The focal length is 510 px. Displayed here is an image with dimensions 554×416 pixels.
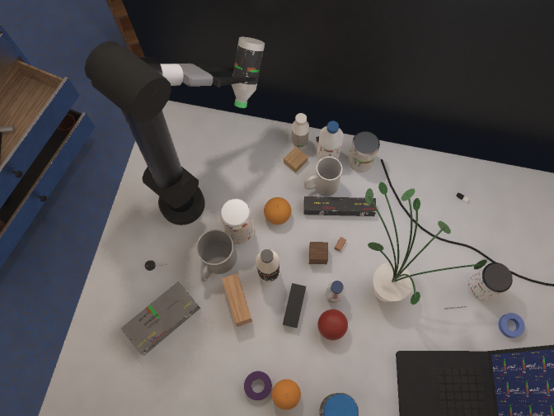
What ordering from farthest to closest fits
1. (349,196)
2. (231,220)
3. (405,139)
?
(405,139) > (349,196) > (231,220)

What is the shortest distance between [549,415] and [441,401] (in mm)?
234

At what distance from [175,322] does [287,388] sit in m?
0.314

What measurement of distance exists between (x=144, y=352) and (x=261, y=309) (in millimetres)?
297

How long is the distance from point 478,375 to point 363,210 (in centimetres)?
49.6

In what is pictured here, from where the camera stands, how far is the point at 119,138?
2.441m

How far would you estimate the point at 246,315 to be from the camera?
1.241m

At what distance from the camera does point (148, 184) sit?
1.241 m

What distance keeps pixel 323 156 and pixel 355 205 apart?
0.164 m

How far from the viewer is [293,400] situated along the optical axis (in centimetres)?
117.3

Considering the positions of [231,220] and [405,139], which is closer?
[231,220]

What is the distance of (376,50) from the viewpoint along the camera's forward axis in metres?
1.214

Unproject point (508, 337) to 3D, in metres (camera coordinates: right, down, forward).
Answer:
(0.584, 0.326, 1.266)

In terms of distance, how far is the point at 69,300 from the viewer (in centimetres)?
217.6

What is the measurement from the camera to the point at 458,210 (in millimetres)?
1390

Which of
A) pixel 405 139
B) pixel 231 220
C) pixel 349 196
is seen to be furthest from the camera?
pixel 405 139

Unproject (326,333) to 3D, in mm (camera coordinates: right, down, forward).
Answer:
(118, 302, 1226)

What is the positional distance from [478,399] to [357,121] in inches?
32.40

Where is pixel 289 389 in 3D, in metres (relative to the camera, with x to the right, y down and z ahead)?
(0.030, 0.416, 1.178)

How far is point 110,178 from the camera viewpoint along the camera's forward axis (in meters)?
2.368

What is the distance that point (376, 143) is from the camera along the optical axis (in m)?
1.343

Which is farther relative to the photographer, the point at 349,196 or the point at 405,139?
the point at 405,139
